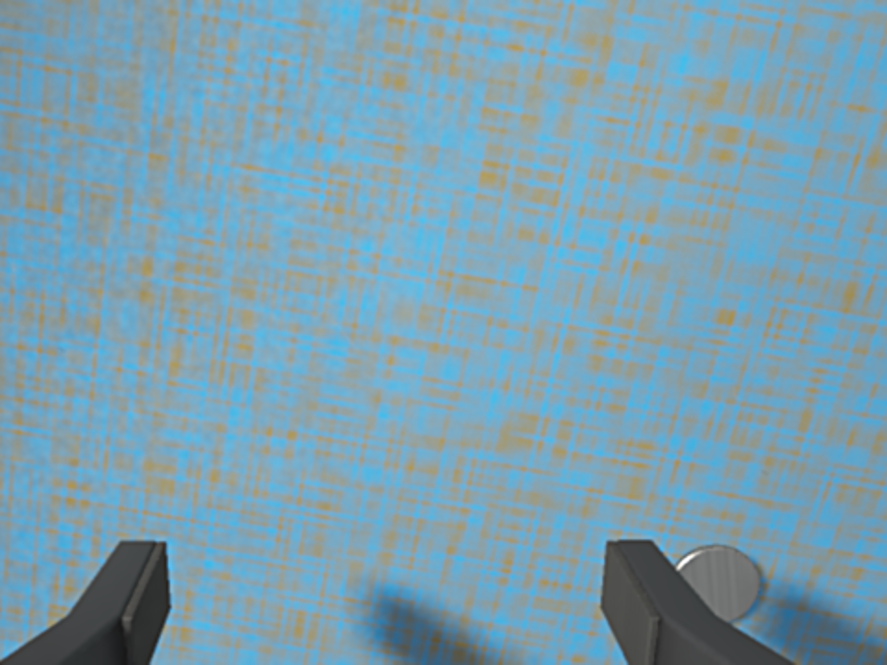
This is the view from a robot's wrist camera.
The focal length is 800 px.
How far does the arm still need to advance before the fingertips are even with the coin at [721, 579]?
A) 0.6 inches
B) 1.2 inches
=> B) 1.2 inches
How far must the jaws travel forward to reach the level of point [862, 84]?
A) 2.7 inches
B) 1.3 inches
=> B) 1.3 inches
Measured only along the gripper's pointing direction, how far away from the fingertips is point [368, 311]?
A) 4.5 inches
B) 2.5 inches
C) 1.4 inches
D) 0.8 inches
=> C) 1.4 inches
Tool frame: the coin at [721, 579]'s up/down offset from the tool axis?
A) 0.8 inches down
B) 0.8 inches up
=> A) 0.8 inches down
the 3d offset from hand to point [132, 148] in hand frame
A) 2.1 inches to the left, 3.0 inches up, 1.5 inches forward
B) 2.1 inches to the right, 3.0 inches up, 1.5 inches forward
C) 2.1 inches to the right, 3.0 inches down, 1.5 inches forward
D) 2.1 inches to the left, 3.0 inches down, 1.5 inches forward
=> A) 2.1 inches to the left, 3.0 inches up, 1.5 inches forward
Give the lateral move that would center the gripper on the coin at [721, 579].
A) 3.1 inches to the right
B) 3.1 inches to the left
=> A) 3.1 inches to the right
